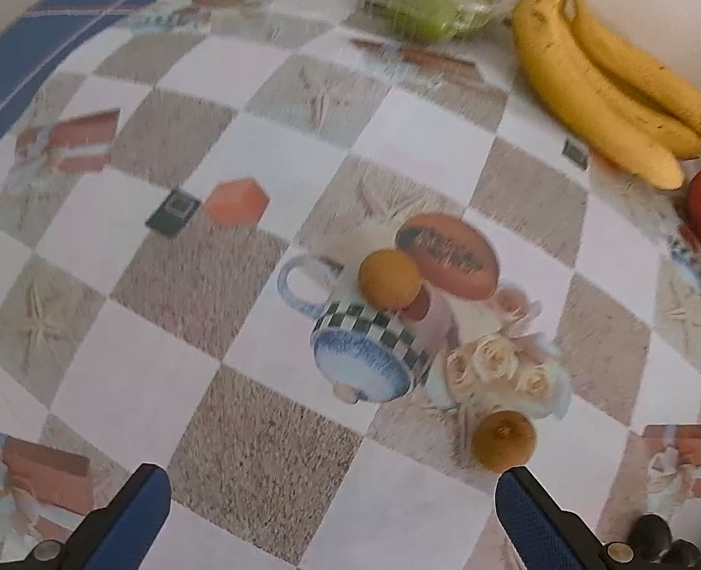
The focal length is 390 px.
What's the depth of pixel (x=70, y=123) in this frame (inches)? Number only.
7.8

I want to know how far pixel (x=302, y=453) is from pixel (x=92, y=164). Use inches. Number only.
7.8

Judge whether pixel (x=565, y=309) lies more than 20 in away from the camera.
No.

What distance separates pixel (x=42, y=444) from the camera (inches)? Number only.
5.1

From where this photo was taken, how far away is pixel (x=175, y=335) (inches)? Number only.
6.2

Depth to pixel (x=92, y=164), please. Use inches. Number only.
7.4

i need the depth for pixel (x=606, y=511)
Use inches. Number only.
5.7

